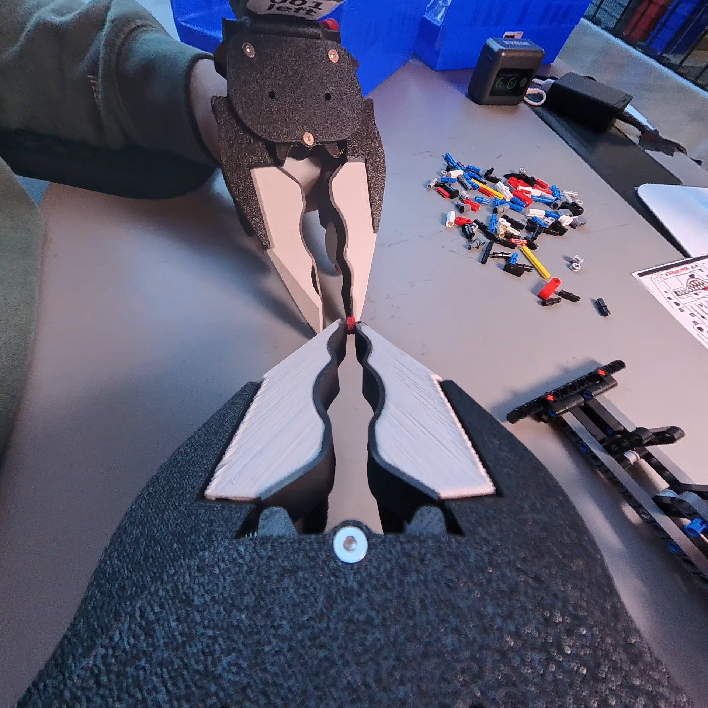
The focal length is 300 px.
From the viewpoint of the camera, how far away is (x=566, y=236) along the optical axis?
0.296m

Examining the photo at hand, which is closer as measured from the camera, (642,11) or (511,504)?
(511,504)

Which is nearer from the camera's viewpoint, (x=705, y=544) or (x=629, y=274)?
(x=705, y=544)

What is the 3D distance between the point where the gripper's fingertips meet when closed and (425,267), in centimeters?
13.3

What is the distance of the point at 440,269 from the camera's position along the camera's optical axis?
25.5cm

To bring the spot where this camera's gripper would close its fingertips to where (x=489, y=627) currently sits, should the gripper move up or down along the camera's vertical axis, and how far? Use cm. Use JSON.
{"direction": "down", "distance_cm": 5.4}

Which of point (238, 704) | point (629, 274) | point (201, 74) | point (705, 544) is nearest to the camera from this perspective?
point (238, 704)

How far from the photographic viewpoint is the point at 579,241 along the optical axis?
295mm

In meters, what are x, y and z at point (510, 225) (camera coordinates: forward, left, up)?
(0.290, -0.153, 0.126)

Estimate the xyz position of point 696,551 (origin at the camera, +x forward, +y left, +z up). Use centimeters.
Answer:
(14.8, -17.0, -9.8)

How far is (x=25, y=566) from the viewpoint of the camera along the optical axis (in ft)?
0.438

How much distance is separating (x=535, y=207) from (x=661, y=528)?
0.298 meters

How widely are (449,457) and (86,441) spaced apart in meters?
0.192

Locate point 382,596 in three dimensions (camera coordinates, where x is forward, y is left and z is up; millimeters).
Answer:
(46, -4, -37)

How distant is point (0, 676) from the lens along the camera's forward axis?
0.383ft

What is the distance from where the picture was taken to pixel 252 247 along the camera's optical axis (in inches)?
9.65

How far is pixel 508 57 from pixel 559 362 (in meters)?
0.423

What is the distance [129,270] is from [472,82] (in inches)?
20.12

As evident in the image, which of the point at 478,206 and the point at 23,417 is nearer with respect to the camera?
the point at 23,417

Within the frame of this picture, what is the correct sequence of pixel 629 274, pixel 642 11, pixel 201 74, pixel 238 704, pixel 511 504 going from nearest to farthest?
pixel 238 704 → pixel 511 504 → pixel 201 74 → pixel 629 274 → pixel 642 11

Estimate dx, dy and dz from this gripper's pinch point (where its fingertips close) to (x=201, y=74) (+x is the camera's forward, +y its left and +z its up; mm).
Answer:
(43, 100, 169)

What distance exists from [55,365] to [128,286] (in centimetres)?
6.8

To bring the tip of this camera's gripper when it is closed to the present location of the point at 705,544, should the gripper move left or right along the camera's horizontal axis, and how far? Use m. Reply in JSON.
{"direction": "right", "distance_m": 0.178}

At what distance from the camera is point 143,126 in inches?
8.93

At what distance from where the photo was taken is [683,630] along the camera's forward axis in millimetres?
147

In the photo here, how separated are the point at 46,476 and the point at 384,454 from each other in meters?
0.186

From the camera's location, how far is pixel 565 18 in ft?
1.585
